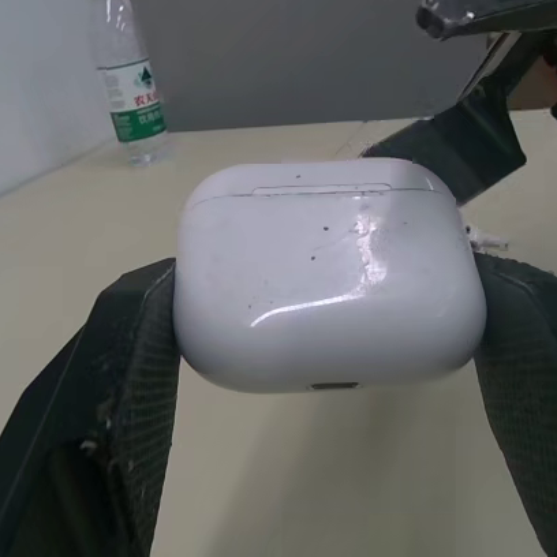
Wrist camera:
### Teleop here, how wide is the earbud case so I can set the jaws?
roughly 0.049 m

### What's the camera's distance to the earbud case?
roughly 0.086 m

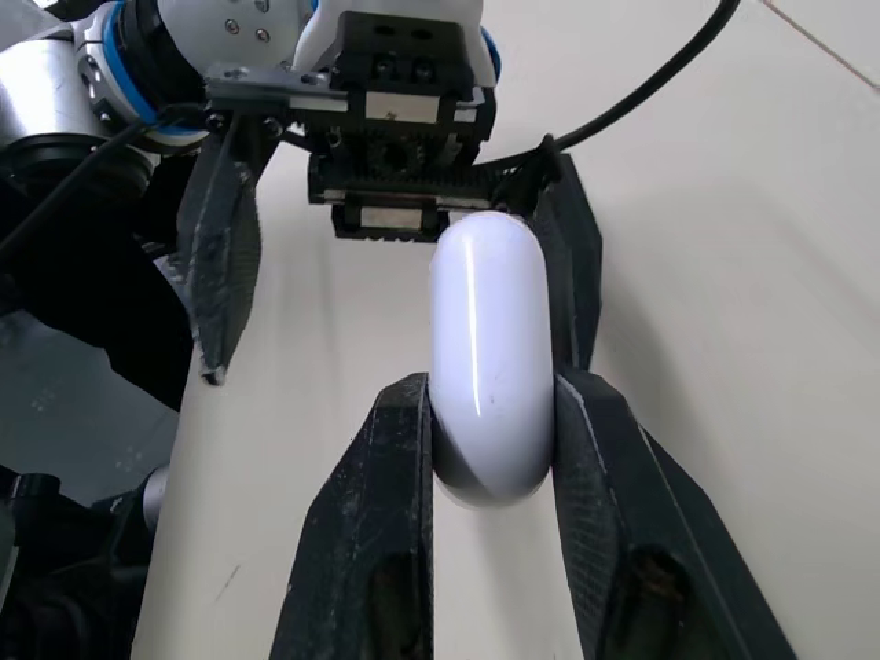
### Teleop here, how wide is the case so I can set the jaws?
roughly 0.020 m

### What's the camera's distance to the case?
roughly 0.084 m

